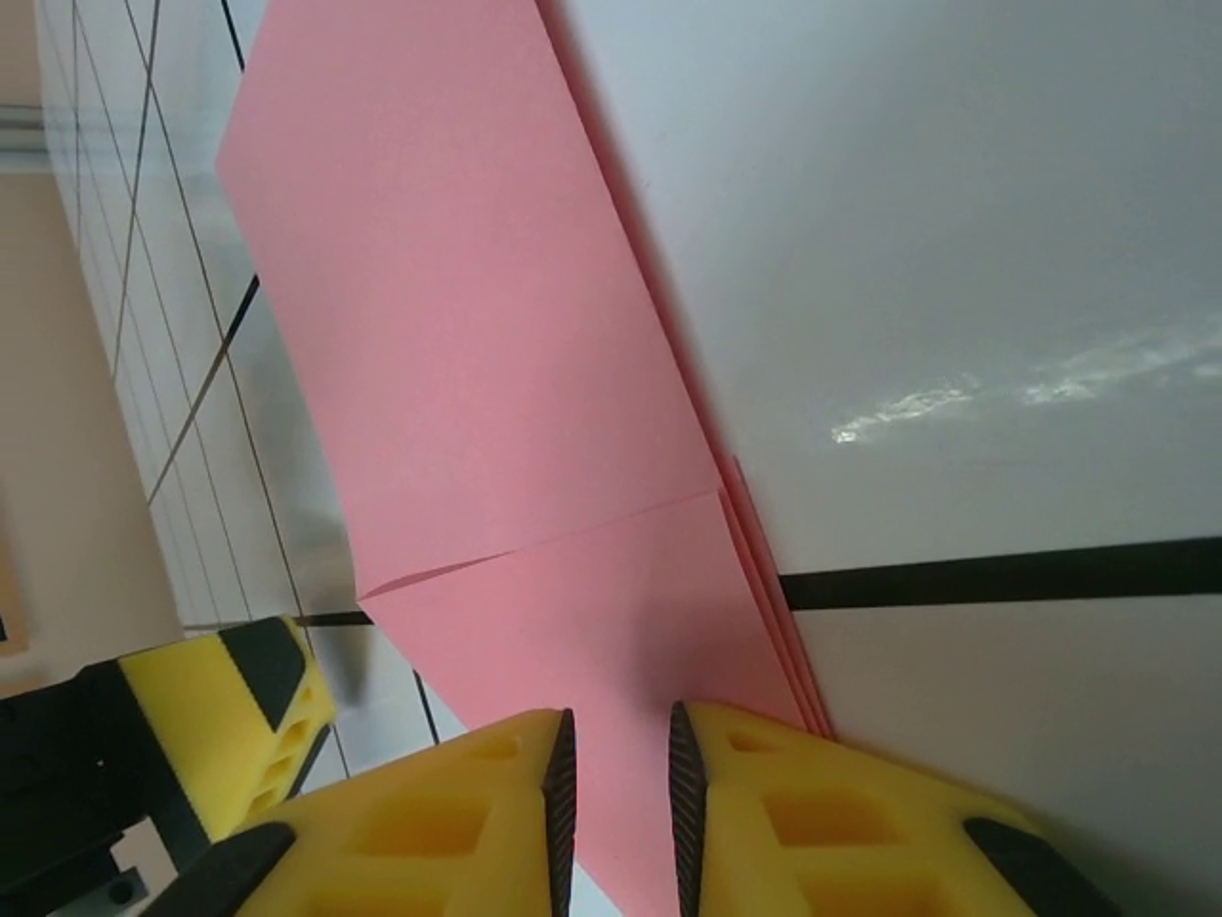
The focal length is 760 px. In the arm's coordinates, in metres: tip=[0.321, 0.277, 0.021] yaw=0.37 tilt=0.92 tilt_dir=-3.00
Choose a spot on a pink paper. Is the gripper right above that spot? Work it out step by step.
Pink paper: pixel (478, 325)
Where the gripper would land: (674, 720)
Gap right in the image: about -0.040 m
Gap up in the image: about 0.049 m
Image right, in the arm's axes = (cos(yaw), sin(yaw)) = (cos(0.37), sin(0.37)) = (0.932, 0.362)
Image up, in the arm's axes = (-sin(yaw), cos(yaw)) = (-0.362, 0.932)
Move = gap right * image right + gap up * image up = -0.040 * (0.932, 0.362) + 0.049 * (-0.362, 0.932) = (-0.055, 0.031) m
Target = tip + move = (0.321, 0.277) + (-0.055, 0.031) = (0.266, 0.308) m
Distance to move = sqrt((-0.055)^2 + 0.031^2) = 0.063 m
Lined up (within 0.02 m)? 0.063 >= 0.02, so no
